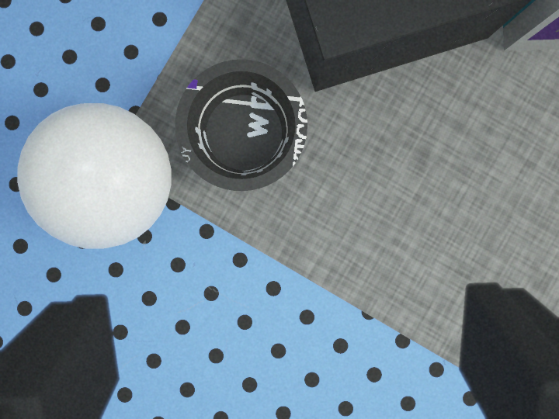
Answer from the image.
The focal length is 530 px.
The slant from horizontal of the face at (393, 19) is 0 deg.
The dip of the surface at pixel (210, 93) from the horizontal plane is 73 deg.
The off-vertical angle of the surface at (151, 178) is 28 deg.
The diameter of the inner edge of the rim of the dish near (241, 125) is 2 inches.
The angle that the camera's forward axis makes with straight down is 1 deg.
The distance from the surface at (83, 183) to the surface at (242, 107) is 3 inches.
